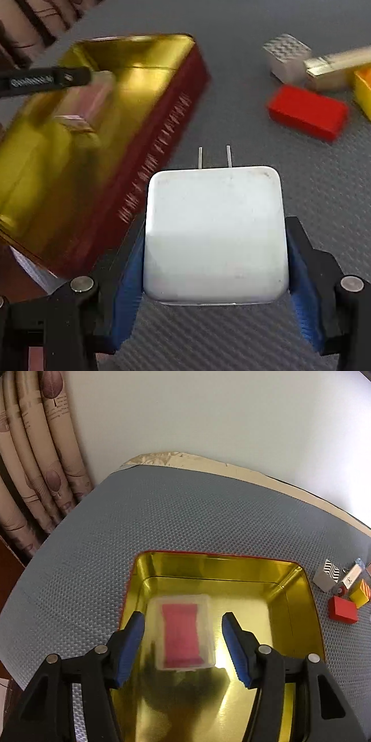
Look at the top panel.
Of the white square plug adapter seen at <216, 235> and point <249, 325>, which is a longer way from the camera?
I think point <249, 325>.
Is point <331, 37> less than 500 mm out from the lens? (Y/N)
Y
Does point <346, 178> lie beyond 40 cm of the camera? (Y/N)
N
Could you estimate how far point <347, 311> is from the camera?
Depth: 6.7 cm.
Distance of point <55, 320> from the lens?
Estimated at 6.6 cm.
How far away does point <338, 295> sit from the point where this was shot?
Roughly 7.1 cm.
